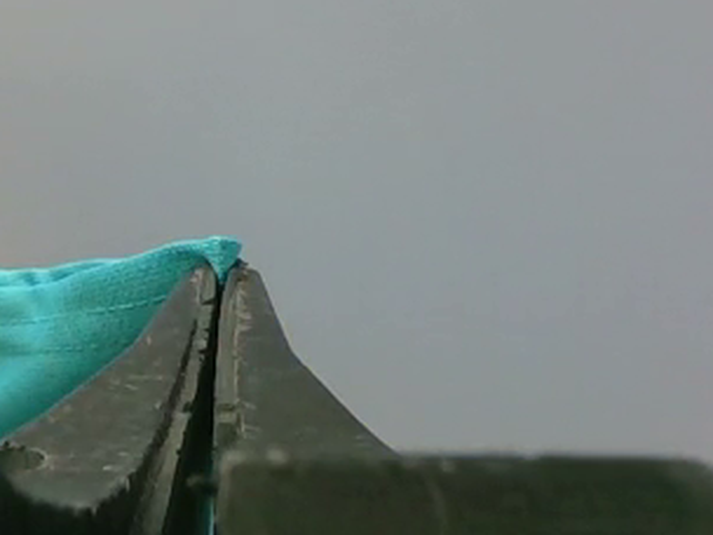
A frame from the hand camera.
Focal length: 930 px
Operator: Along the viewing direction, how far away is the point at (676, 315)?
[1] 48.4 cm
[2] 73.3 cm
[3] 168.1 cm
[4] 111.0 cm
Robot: [2] 73.3 cm
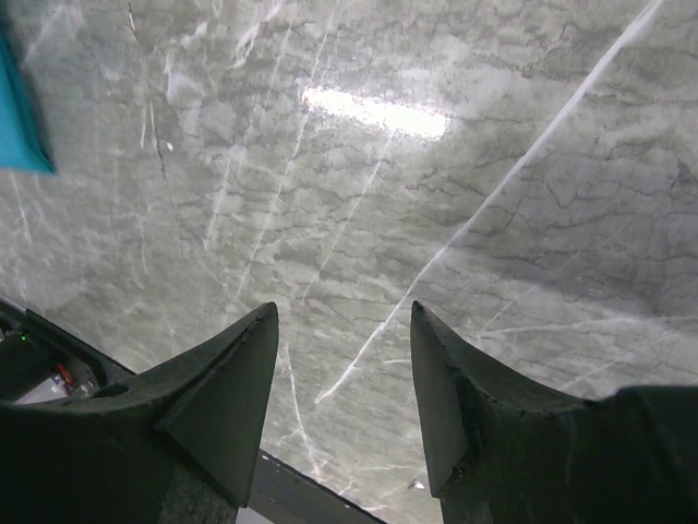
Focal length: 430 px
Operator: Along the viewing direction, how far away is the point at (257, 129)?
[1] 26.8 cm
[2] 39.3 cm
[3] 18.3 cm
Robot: [3] 18.3 cm
